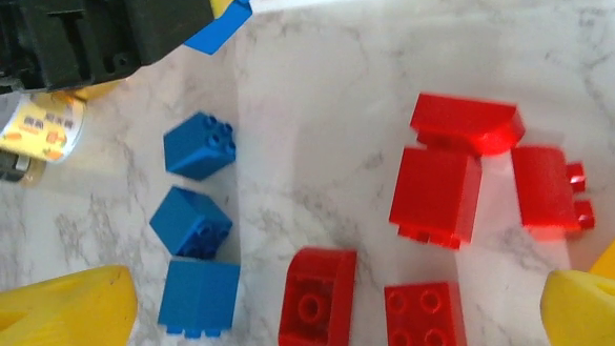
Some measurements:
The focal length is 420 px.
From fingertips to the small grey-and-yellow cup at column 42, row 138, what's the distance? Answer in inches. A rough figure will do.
17
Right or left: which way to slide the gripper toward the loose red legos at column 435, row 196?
right
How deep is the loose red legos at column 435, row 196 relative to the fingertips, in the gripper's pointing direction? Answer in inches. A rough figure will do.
4
